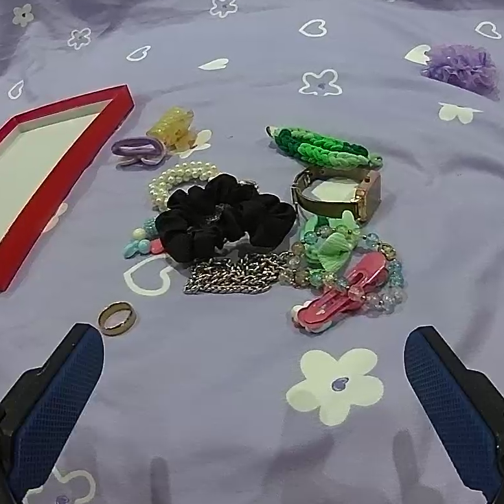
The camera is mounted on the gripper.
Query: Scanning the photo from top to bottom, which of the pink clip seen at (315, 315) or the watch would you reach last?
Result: the pink clip
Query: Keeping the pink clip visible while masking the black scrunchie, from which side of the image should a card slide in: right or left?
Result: left
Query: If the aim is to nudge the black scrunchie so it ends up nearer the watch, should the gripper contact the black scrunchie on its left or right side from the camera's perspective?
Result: left
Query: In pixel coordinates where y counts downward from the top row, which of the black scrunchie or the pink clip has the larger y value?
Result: the pink clip
